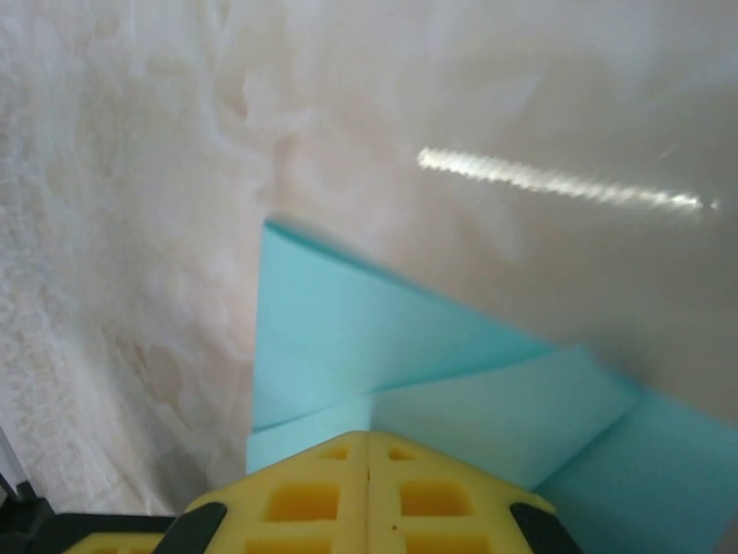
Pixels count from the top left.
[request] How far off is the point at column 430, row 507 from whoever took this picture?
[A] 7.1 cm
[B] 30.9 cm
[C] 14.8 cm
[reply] A
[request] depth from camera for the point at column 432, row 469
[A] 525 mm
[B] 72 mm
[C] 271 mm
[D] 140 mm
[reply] B
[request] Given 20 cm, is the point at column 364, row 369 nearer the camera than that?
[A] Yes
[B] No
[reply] A
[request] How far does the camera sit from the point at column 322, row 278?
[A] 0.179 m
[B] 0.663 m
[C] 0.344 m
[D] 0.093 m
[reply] D
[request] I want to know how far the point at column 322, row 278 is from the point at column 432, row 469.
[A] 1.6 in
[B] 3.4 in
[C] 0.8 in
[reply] A
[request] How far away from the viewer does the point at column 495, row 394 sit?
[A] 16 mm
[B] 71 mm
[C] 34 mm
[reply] B
